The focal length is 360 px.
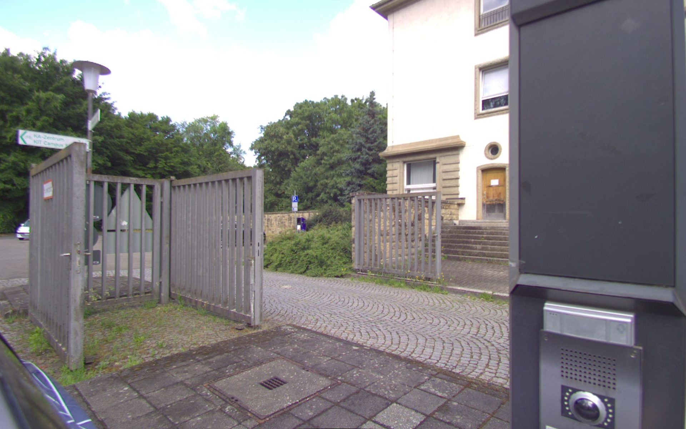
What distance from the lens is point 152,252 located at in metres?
6.25

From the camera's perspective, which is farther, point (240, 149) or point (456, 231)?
point (240, 149)

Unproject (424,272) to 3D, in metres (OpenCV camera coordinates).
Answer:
(2.49, 1.66, 10.28)

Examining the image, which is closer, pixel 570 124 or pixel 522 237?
pixel 522 237

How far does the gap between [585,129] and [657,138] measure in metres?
1.97

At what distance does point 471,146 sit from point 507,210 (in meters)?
3.04

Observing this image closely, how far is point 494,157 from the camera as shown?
574 inches

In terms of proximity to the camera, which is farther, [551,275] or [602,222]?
[602,222]

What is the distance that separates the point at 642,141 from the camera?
11501mm

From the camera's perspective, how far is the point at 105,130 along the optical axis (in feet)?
131

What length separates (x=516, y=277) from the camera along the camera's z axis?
30.3 ft

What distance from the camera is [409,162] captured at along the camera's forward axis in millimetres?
17469

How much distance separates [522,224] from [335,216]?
34.9ft

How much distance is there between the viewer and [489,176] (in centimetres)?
1490

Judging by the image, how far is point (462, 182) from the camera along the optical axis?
50.9 feet

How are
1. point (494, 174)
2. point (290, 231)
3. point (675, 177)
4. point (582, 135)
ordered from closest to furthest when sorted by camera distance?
point (675, 177), point (582, 135), point (494, 174), point (290, 231)

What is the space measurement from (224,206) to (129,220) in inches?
77.7

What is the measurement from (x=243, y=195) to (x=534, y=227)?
10.5m

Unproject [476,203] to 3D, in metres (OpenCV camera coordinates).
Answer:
(5.87, -0.42, 15.08)

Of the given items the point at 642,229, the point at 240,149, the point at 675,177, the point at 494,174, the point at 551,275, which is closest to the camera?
the point at 551,275

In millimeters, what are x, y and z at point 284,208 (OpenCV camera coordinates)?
(-6273, -591, 41796)

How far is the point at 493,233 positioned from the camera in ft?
41.1

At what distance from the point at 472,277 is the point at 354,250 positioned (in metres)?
3.44
